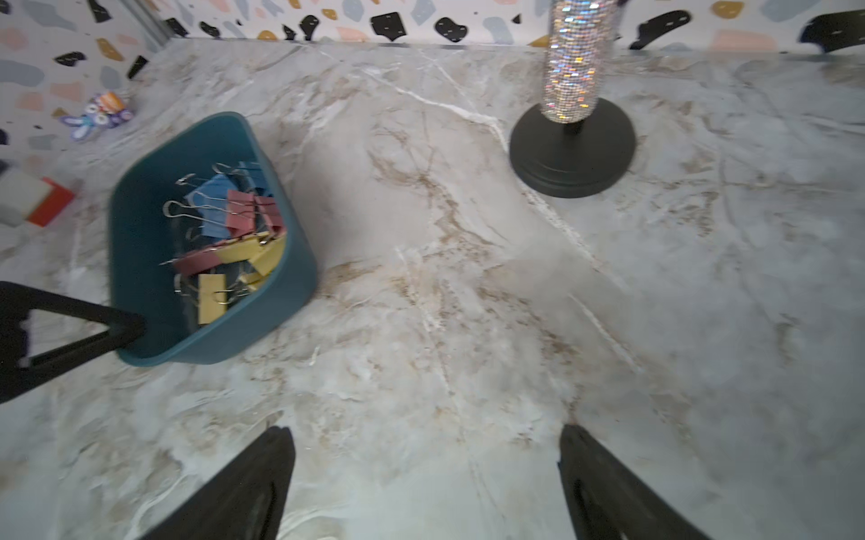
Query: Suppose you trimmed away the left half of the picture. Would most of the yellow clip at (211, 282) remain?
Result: No.
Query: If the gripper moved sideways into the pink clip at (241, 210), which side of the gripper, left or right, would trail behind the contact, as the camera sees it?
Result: Right.
